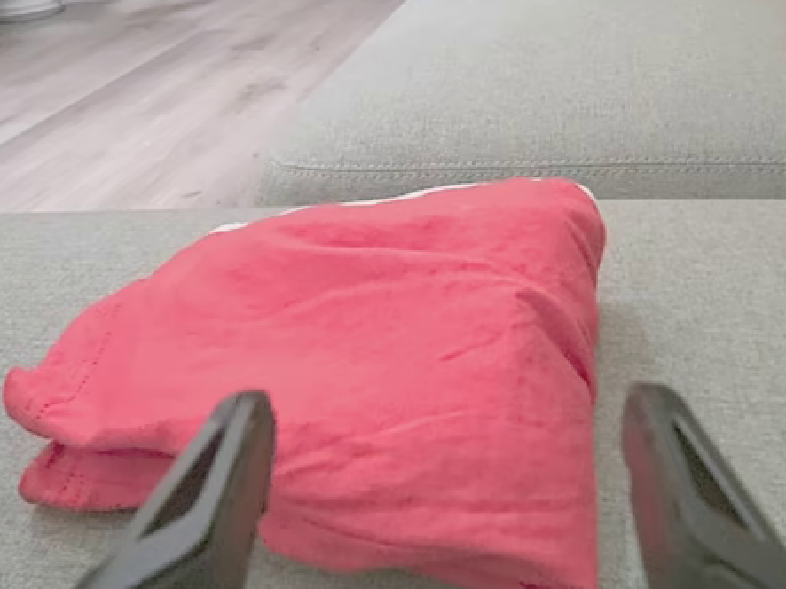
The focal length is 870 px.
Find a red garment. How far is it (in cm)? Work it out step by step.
Location: (400, 313)
Edge pixels: (6, 385), (591, 397)
Size in the image = √((591 − 6)² + (397 − 385)²) = 585 px
Actual size ≈ 16.3 cm
Depth = focal length × actual size / size in the image = 870 × 16.3 / 585 = 24.2 cm
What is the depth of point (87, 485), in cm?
23.4
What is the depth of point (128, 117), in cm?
196.3
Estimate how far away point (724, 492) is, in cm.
8.9
